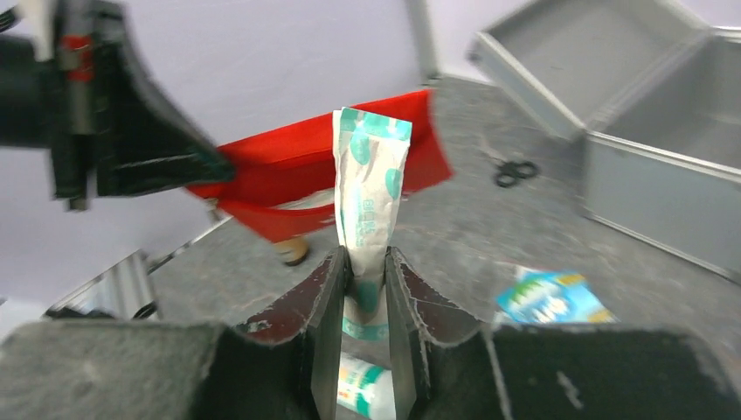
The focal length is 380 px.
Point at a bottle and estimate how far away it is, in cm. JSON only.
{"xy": [363, 381], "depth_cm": 33.9}
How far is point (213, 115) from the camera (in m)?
0.664
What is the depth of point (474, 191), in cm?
53.9
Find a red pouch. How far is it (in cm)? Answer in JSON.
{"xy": [281, 159], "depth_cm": 25.4}
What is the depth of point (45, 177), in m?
0.562
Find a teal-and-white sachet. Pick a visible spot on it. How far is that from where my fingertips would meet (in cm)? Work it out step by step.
Where the fingertips would meet: at (364, 253), depth ~ 15.0 cm
Teal-and-white sachet: at (371, 135), depth ~ 14.2 cm
Forward = object depth - fingertip depth = 14.2 - 15.0 = -0.8 cm
Right of the fingertips ~ 0.3 cm
Down from the fingertips ~ -4.5 cm
Total distance = sqrt(forward**2 + right**2 + down**2) = sqrt((-0.8)**2 + 0.3**2 + (-4.5)**2) = 4.6 cm
